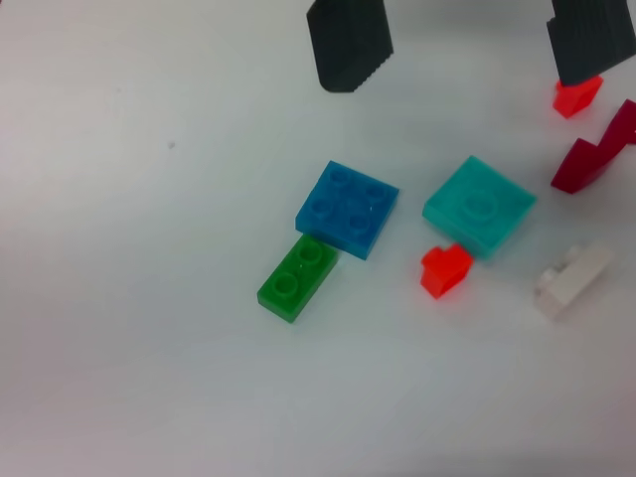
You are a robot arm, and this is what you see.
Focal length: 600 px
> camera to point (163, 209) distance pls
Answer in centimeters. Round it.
25 centimeters
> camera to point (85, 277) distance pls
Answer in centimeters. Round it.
23 centimeters
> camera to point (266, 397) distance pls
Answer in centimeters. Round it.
21 centimeters
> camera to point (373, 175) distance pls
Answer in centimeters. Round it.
26 centimeters
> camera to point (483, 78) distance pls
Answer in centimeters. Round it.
28 centimeters
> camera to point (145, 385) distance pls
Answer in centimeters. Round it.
21 centimeters
